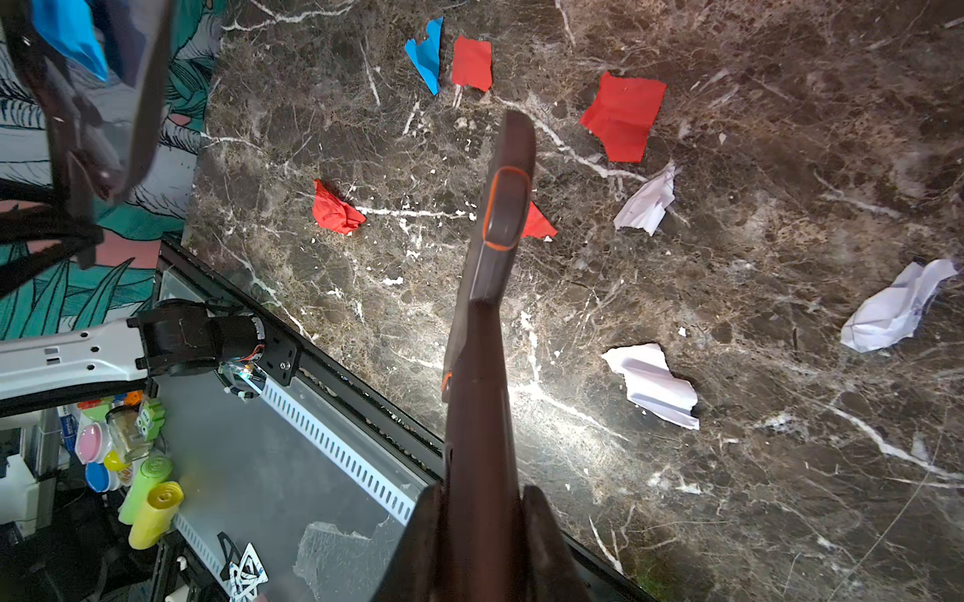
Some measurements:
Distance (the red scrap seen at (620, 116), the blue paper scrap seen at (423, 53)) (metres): 0.24
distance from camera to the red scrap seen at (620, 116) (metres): 0.31
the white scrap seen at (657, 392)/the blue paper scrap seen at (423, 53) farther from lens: blue paper scrap
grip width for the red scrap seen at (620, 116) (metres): 0.06
